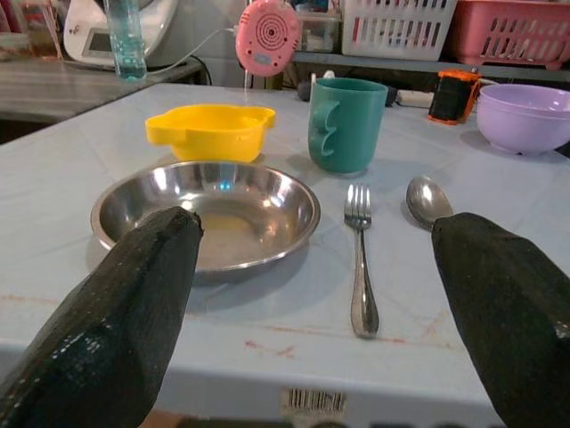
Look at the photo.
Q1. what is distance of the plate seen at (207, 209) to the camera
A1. 30.6cm.

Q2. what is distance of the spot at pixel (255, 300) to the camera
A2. 21.7cm.

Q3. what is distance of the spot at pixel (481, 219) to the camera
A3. 8.9cm.

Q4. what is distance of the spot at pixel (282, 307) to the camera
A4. 21.3cm.

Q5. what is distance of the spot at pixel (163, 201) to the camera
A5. 30.3cm.

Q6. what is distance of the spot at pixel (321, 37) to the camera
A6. 79.4cm.

